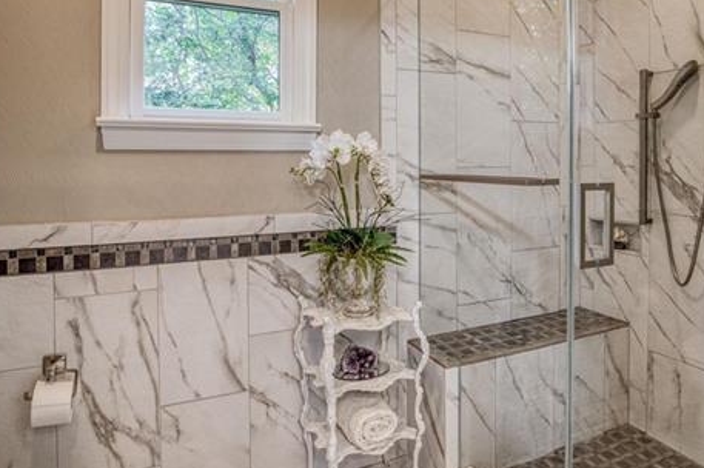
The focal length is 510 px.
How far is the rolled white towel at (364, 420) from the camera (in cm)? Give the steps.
Edges: (337, 424), (399, 424)
Real size ≈ 21.1 cm
Apparent size = 399 − 337 = 62 px
Depth = focal length × real size / apparent size = 510 × 21.1 / 62 = 173.6 cm
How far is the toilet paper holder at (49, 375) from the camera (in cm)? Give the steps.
Edges: (24, 392), (75, 392)
Real size ≈ 15.5 cm
Apparent size = 75 − 24 = 51 px
Depth = focal length × real size / apparent size = 510 × 15.5 / 51 = 155.0 cm
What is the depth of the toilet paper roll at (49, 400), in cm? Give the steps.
Edges: (73, 373), (31, 428)
Real size ≈ 19.5 cm
Apparent size = √((73 − 31)² + (428 − 373)²) = 69 px
Depth = focal length × real size / apparent size = 510 × 19.5 / 69 = 144.1 cm
